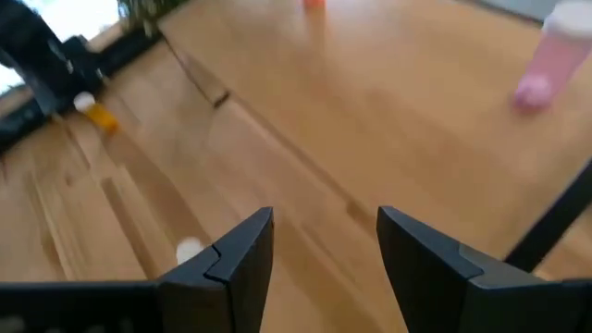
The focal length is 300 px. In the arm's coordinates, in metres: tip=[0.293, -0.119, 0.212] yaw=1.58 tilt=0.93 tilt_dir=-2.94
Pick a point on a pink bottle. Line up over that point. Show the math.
Pink bottle: pixel (564, 47)
Spot straight below the gripper: (367, 299)
Offset right in the picture ≈ 0.122 m
Offset up in the picture ≈ 0.092 m
Picture right, in the arm's axes = (cos(yaw), sin(yaw)) = (cos(1.58), sin(1.58)) = (-0.009, 1.000)
Picture up, in the arm's axes = (-sin(yaw), cos(yaw)) = (-1.000, -0.009)
Move = offset right × picture right + offset up × picture up = 0.122 × (-0.009, 1.000) + 0.092 × (-1.000, -0.009) = (-0.093, 0.121) m
New position = tip + move = (0.293, -0.119) + (-0.093, 0.121) = (0.200, 0.002) m
Distance to move = √((-0.093)² + 0.121²) = 0.153 m
Lined up already (within 0.02 m)? 0.153 ≥ 0.02, so no
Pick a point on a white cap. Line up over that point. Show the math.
White cap: pixel (568, 21)
Spot straight below the gripper: (367, 299)
Offset right in the picture ≈ 0.120 m
Offset up in the picture ≈ 0.097 m
Picture right, in the arm's axes = (cos(yaw), sin(yaw)) = (cos(1.58), sin(1.58)) = (-0.009, 1.000)
Picture up, in the arm's axes = (-sin(yaw), cos(yaw)) = (-1.000, -0.009)
Move = offset right × picture right + offset up × picture up = 0.120 × (-0.009, 1.000) + 0.097 × (-1.000, -0.009) = (-0.098, 0.119) m
New position = tip + move = (0.293, -0.119) + (-0.098, 0.119) = (0.195, 0.000) m
Distance to move = √((-0.098)² + 0.119²) = 0.154 m
Lined up already (within 0.02 m)? 0.154 ≥ 0.02, so no
